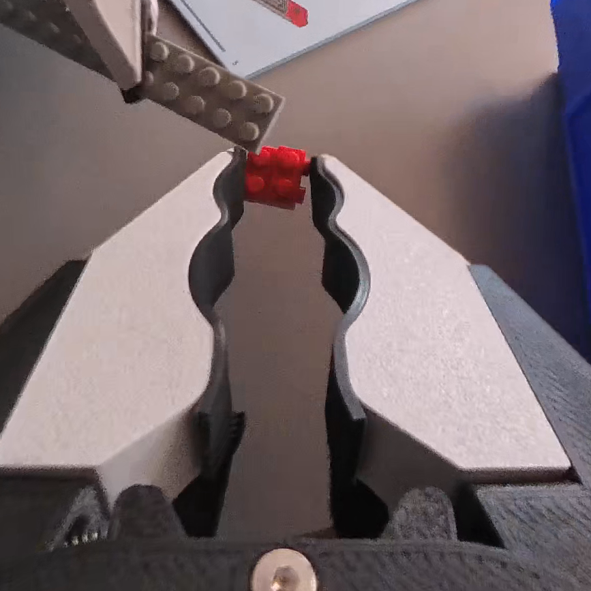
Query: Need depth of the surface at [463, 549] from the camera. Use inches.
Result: around 2.3 in
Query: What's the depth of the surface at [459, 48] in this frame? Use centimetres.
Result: around 23.1 cm
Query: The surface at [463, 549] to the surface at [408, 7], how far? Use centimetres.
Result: around 23.6 cm
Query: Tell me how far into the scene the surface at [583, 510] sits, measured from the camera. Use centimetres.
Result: around 6.6 cm
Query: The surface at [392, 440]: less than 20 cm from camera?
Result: yep
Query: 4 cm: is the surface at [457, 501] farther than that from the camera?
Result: yep
